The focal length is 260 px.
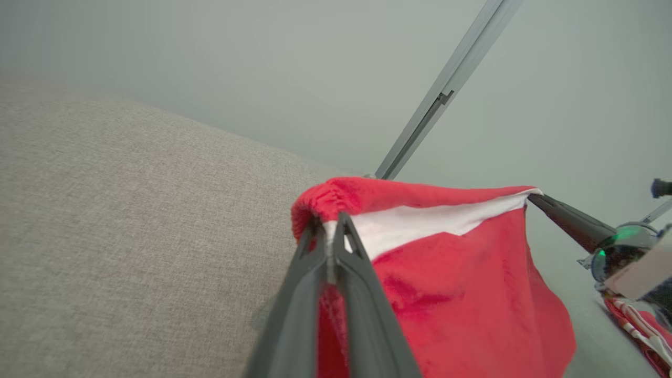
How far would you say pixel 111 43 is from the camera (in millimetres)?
437

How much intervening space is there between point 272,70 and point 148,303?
0.488 m

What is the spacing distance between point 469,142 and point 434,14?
0.325m

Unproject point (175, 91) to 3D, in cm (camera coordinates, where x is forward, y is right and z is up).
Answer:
(50.2, -31.9, 22.0)

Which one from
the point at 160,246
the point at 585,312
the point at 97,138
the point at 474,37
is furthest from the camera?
the point at 474,37

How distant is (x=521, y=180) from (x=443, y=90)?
394 mm

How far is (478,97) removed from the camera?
0.599m

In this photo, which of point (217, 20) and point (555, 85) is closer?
point (217, 20)

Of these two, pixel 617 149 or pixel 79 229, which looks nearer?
pixel 79 229

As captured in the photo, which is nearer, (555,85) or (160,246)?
(160,246)

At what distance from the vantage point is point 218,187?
22.7cm

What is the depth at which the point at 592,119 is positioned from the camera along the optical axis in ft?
2.112

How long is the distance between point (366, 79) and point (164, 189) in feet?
1.540

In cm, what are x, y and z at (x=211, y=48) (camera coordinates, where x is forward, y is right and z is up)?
(46.7, -23.1, 28.6)

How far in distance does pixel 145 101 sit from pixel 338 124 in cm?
40.0

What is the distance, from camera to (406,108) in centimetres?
59.6

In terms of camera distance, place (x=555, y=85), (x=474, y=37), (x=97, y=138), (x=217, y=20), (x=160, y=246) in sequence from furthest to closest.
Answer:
(x=555, y=85) → (x=474, y=37) → (x=217, y=20) → (x=97, y=138) → (x=160, y=246)

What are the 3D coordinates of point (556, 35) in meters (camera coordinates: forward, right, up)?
(0.512, 0.467, 0.352)

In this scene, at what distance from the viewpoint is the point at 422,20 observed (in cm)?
48.2

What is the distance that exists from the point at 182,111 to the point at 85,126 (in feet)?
1.140

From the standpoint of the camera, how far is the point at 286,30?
468 millimetres

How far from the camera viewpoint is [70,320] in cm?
11.5

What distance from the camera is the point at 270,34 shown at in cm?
46.7
